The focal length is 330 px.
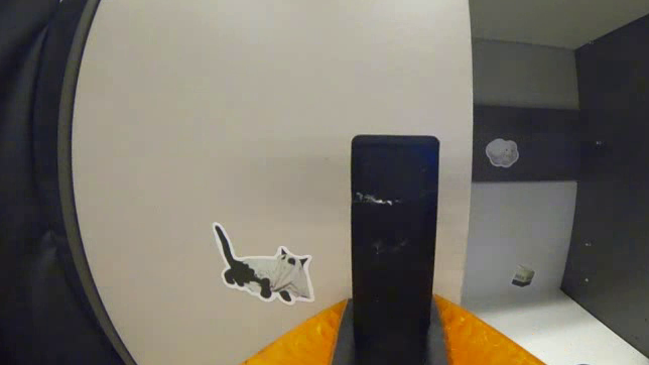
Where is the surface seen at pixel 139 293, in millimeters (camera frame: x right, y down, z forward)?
(-131, 89, 186)

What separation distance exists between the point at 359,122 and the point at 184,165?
0.094m

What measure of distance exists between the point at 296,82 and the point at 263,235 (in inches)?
3.30

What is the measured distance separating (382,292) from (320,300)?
0.053 m

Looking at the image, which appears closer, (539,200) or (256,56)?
(256,56)

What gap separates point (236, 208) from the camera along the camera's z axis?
156 mm

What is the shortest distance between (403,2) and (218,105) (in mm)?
106

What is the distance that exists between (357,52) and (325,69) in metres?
0.017

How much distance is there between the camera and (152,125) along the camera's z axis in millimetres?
162

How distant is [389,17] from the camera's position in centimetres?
12.8

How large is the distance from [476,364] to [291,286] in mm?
103

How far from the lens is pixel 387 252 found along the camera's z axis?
0.110m

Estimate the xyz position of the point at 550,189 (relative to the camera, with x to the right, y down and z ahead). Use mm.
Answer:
(319, 18, 378)

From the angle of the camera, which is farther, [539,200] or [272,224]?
[539,200]

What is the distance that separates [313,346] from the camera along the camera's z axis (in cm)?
9.5

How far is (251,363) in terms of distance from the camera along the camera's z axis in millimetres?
83

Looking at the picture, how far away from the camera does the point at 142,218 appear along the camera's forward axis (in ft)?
0.565

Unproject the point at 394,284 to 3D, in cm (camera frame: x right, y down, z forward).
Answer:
(2.4, 4.3, 11.1)

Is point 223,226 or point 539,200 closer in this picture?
point 223,226

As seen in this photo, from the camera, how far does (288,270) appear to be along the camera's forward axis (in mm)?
156

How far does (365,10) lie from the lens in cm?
13.0
